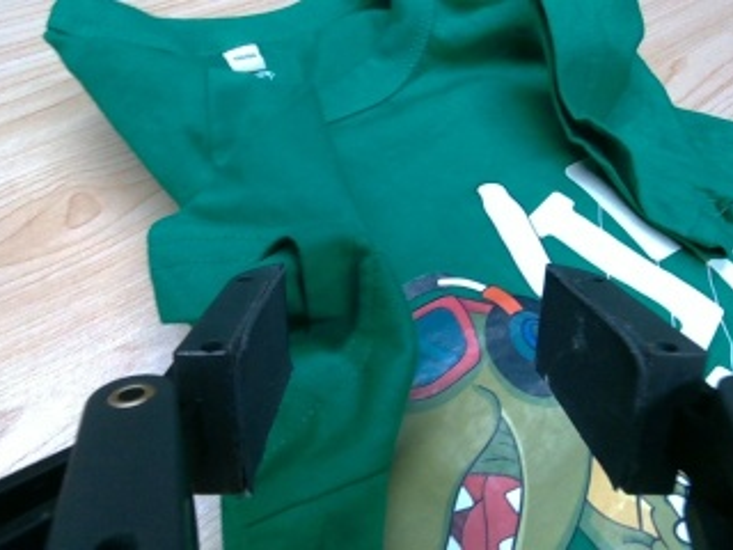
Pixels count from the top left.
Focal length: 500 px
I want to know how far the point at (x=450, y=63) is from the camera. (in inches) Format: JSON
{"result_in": 8.2}
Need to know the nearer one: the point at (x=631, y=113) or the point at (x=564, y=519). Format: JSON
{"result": "point at (x=564, y=519)"}
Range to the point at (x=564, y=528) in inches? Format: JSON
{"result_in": 4.8}
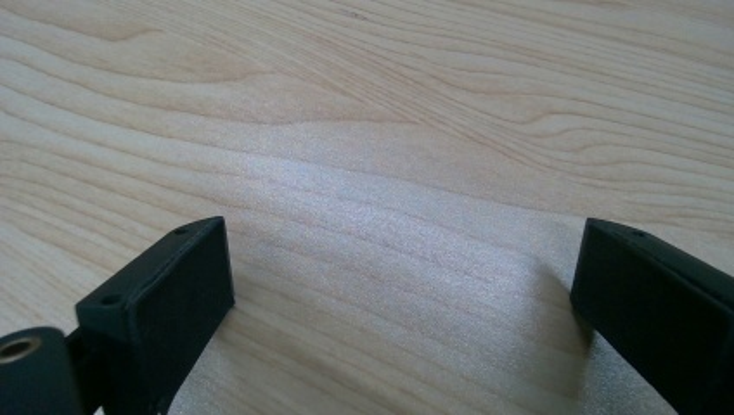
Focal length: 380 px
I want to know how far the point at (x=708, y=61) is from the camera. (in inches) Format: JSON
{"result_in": 5.4}
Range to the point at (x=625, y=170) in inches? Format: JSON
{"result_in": 4.5}
